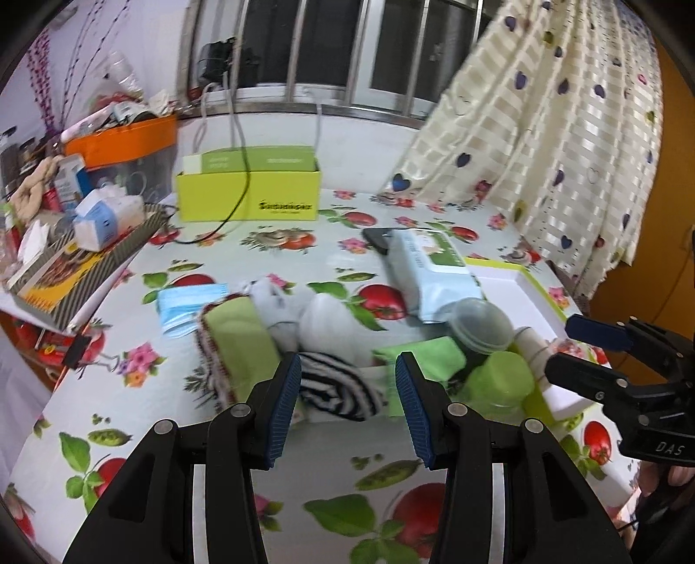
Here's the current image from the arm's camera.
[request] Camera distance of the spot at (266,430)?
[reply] around 7.1 centimeters
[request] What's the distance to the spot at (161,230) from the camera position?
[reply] around 39.3 centimeters
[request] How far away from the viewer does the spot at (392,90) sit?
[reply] around 54.2 centimeters
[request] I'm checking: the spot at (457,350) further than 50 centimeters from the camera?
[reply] no
